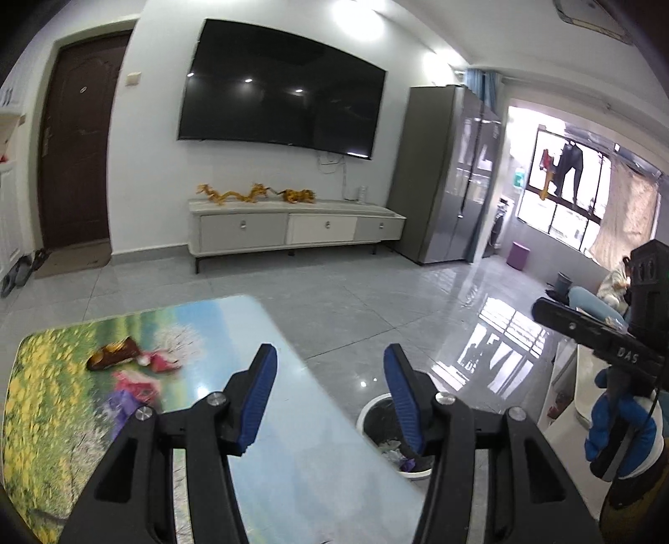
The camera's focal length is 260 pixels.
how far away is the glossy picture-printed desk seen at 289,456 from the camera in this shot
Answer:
0.8 feet
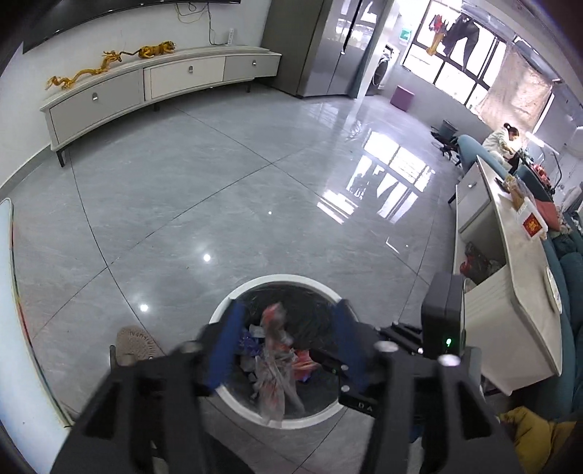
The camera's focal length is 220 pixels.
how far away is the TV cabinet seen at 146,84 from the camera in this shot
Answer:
2.8 feet
